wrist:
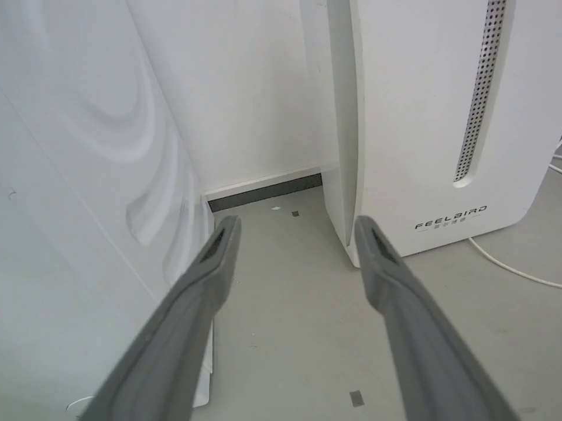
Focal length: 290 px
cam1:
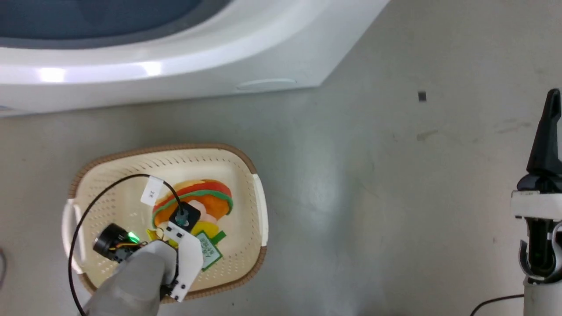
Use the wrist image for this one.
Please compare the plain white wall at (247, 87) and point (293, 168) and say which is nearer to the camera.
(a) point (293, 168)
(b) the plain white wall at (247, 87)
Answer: (b)
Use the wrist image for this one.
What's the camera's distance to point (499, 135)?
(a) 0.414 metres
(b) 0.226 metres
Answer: (a)
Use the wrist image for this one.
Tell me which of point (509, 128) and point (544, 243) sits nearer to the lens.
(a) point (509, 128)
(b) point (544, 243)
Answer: (a)
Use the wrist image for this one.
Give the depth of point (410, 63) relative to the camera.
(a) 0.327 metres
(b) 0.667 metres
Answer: (a)
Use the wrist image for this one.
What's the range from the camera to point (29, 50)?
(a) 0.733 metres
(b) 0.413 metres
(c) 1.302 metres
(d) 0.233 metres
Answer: (d)
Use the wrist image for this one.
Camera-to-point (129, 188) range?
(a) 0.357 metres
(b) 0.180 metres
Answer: (a)
